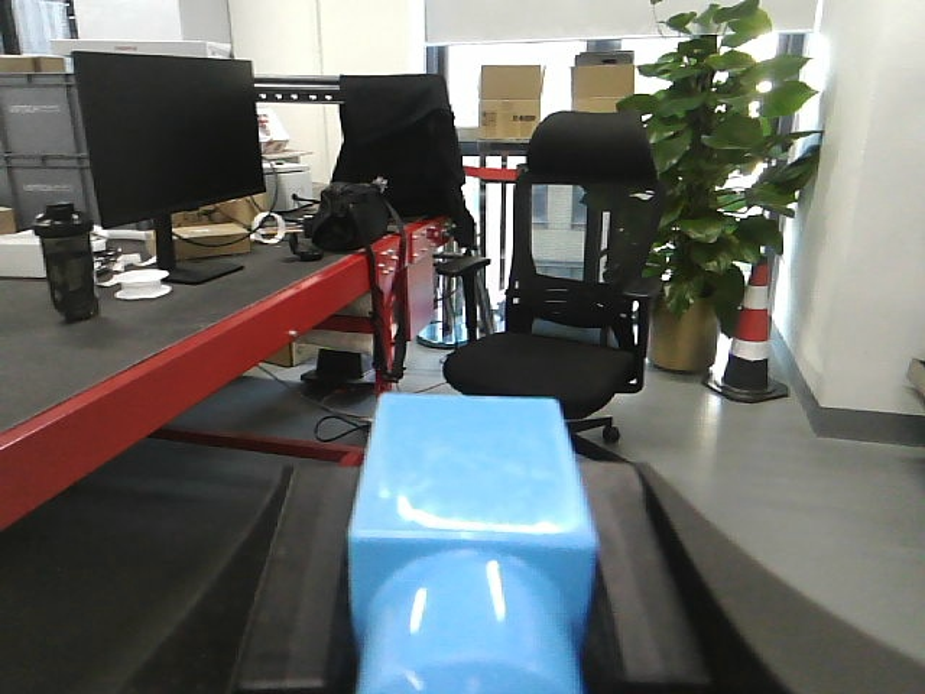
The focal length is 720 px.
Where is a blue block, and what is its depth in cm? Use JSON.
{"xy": [470, 456], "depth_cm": 9.4}
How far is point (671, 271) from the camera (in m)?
2.798
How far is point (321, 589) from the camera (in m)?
0.083
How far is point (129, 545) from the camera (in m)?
1.890
